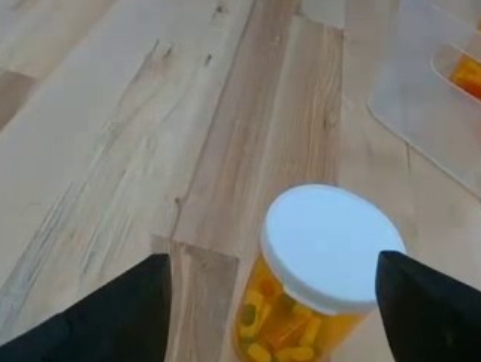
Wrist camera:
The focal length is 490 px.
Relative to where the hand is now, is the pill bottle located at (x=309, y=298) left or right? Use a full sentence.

Measured against the claw, the pill bottle located at (x=309, y=298) lies right.

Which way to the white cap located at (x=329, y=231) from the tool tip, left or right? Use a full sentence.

In this image, the white cap located at (x=329, y=231) sits on the gripper's right.

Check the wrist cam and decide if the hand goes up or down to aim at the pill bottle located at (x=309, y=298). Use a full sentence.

To aim directly at the pill bottle located at (x=309, y=298), the end effector must shift, in its own camera frame, down.

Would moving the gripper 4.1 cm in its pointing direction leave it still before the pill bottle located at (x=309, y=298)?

No

